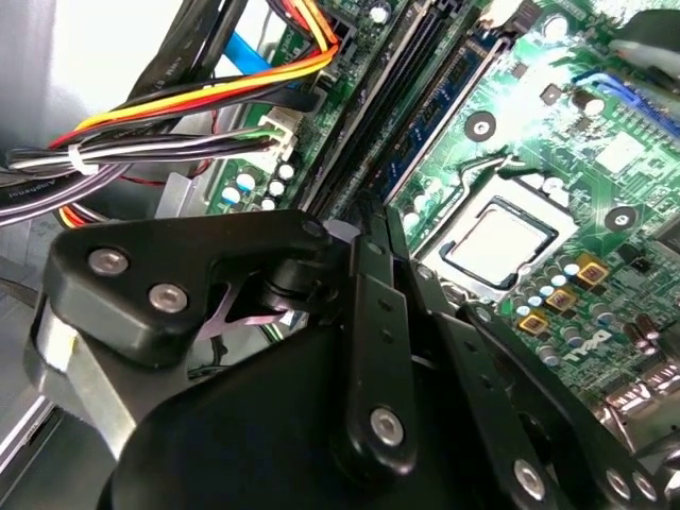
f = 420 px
The distance from the camera to the point at column 277, row 174 is 17.2 cm.
Comparing how far the point at column 41, row 107 and the point at column 143, row 377 are from the camera, the nearer is the point at column 143, row 377.
The point at column 73, row 485 sits 20.1 cm from the camera.
Between the point at column 100, row 133 and the point at column 354, row 170, the one that lies farther from the camera is the point at column 354, row 170.
The range from the camera to the point at column 321, row 142 is 16.6 cm.
The distance separating the point at column 143, row 377 and the point at column 100, row 133 is roughly 8.3 cm.
